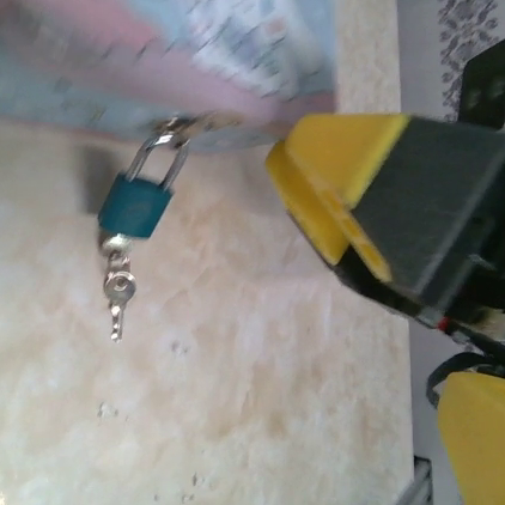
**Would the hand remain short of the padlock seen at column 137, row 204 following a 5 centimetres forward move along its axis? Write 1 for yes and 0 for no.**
1

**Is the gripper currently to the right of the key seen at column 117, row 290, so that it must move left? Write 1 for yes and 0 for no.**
1

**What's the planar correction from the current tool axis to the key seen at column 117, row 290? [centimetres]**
left: 3.9 centimetres, down: 4.9 centimetres

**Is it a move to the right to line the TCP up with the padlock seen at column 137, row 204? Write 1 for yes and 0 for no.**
0

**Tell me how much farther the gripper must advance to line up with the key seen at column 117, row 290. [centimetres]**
10.8 centimetres

